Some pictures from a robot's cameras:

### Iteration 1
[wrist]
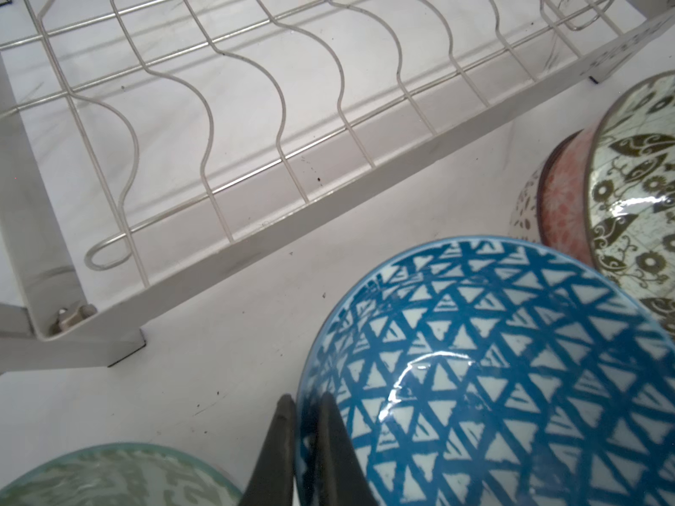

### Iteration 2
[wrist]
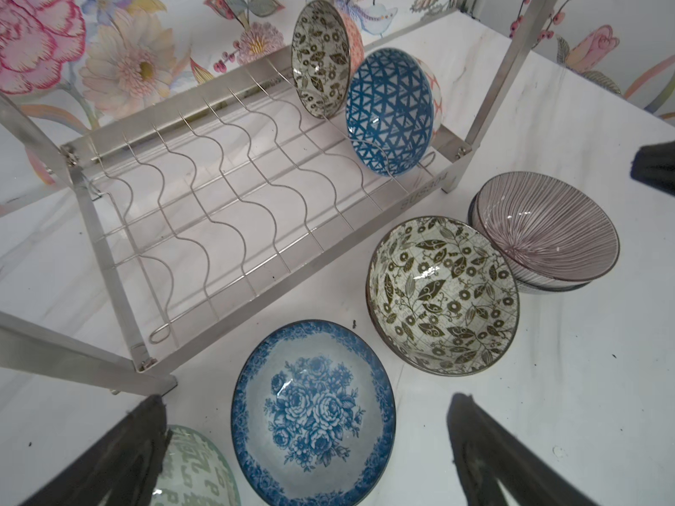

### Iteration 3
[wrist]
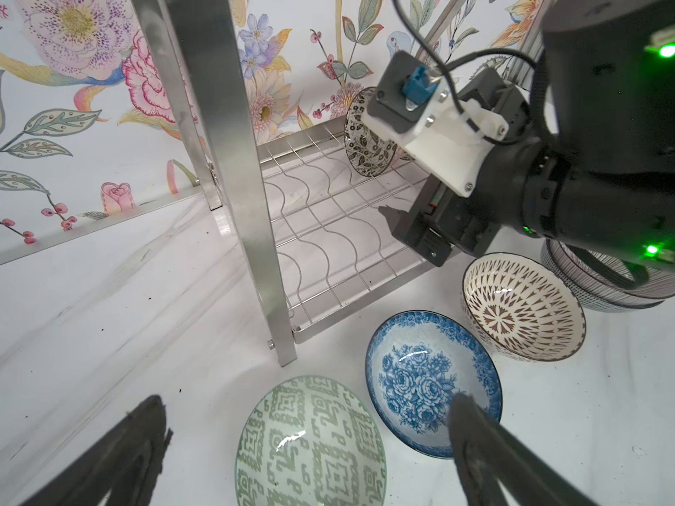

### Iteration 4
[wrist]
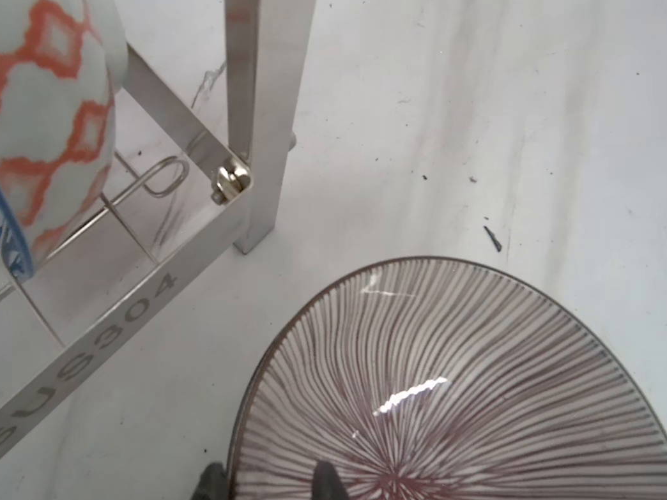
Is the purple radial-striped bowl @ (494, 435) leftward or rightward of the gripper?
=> right
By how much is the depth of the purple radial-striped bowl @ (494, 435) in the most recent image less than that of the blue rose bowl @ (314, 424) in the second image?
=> 104 millimetres
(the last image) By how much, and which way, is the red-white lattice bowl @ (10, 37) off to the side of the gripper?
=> left 50 millimetres
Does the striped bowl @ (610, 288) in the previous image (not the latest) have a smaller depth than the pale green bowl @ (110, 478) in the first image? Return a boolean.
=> false
